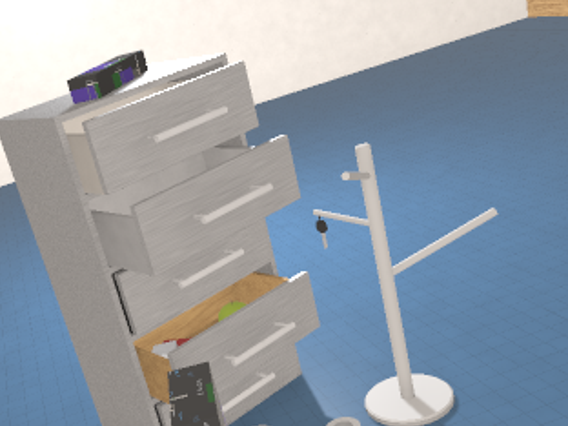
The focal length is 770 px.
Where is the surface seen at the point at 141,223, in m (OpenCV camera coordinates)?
(-0.194, 0.013, 1.039)

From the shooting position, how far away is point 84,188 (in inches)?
43.83

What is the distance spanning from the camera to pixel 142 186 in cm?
128.7

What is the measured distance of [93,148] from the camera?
41.15 inches

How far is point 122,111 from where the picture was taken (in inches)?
42.27

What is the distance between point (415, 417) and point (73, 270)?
593mm

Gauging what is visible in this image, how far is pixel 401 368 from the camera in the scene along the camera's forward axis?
1.270 meters

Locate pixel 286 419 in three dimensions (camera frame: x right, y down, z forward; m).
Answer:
(0.006, 0.356, 1.322)

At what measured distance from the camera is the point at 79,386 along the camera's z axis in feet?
5.196

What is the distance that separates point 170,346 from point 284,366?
23.6 centimetres

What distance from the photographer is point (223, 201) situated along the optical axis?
1138 millimetres

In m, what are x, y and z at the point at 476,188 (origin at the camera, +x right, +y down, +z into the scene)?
(0.516, -0.063, 2.213)

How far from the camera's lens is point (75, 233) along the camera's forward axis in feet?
3.786

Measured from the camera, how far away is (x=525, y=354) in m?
1.379
